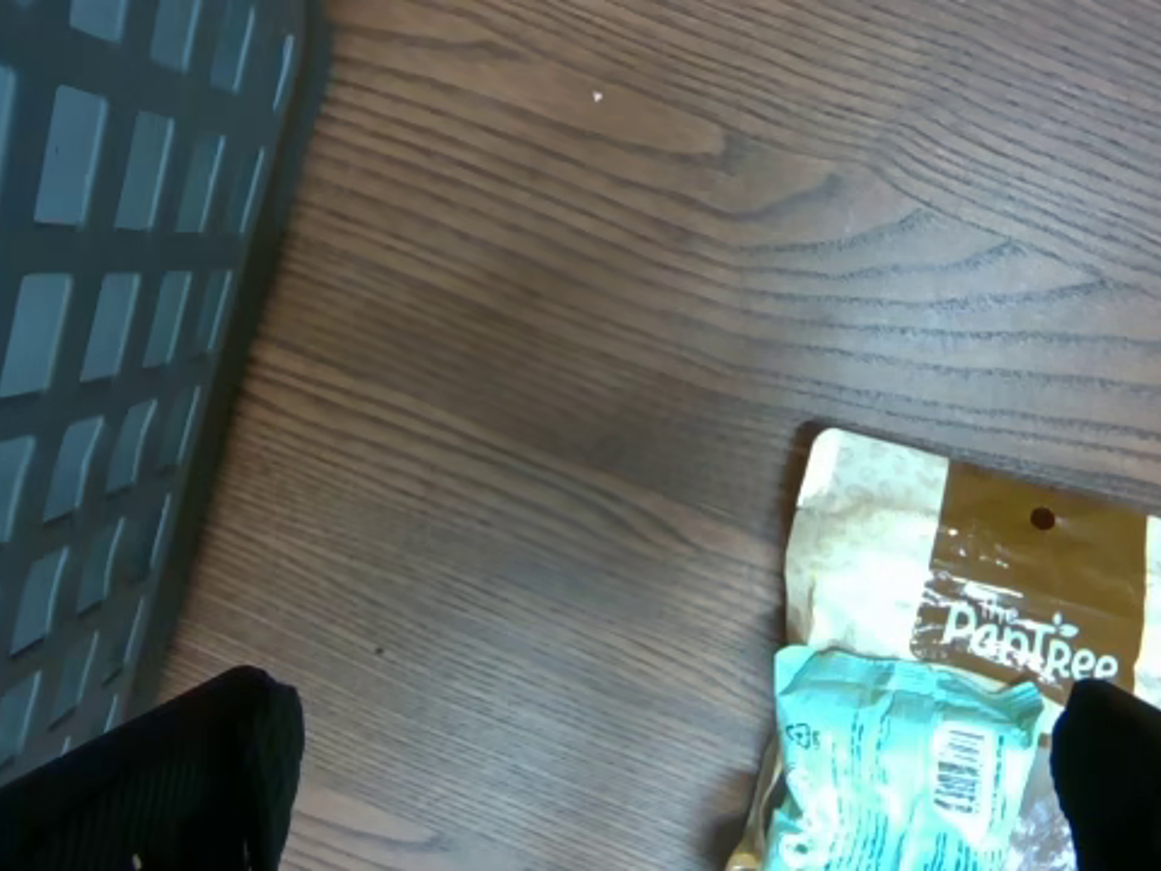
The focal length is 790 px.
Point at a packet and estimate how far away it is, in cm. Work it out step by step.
Position in the image: (908, 741)
Endpoints: (785, 758), (1026, 769)
Span in pixels = sqrt((1026 - 785)^2 + (769 - 758)^2) = 241 px
Real span: about 7.2 cm
Depth = focal length * real span / span in pixels = 790 * 7.2 / 241 = 23.6 cm
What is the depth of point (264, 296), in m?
0.274
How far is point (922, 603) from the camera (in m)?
0.243
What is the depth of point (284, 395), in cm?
28.0
